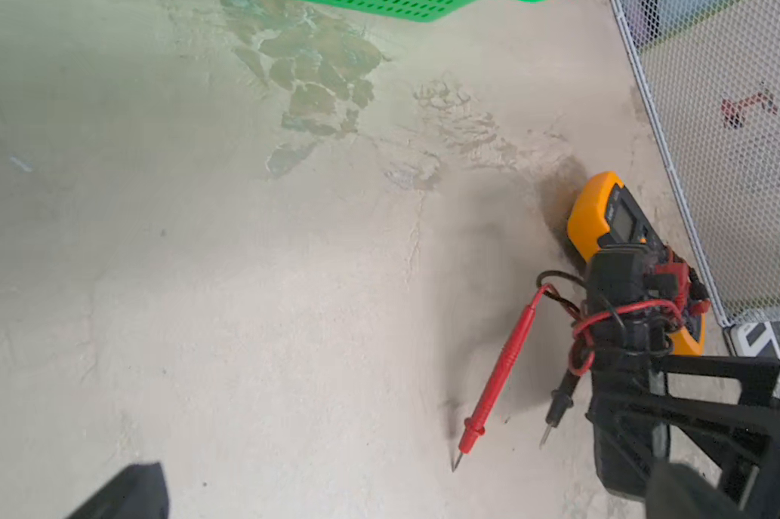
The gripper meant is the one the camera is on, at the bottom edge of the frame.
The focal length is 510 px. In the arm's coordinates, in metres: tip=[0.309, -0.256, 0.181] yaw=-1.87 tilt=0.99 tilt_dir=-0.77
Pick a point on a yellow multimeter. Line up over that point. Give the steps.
Yellow multimeter: pixel (607, 219)
Going straight down, the gripper lands at: (195, 446)
Gap right in the image ~ 0.249 m
Gap up in the image ~ 0.132 m
Image right, in the arm's axes = (cos(yaw), sin(yaw)) = (cos(-1.87), sin(-1.87)) = (-0.295, -0.956)
Image up, in the arm's axes = (-sin(yaw), cos(yaw)) = (0.956, -0.295)
Move = gap right * image right + gap up * image up = 0.249 * (-0.295, -0.956) + 0.132 * (0.956, -0.295) = (0.053, -0.277) m
Goal = tip + move = (0.309, -0.256) + (0.053, -0.277) = (0.362, -0.533) m
Length of the move = sqrt(0.053**2 + (-0.277)**2) = 0.282 m
Lined up to begin with (within 0.02 m)? 0.282 >= 0.02, so no
